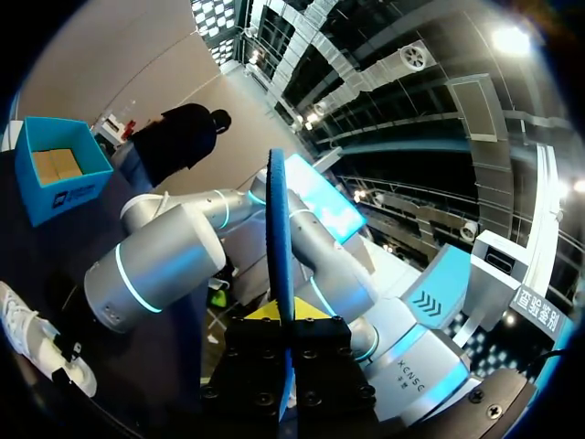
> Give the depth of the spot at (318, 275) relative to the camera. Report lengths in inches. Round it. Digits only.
13
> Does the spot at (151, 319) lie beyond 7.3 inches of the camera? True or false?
True
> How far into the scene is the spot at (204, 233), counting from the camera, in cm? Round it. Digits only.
19
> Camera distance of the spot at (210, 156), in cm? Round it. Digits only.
209
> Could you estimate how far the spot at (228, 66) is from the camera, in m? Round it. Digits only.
5.35
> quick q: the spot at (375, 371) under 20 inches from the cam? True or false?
True
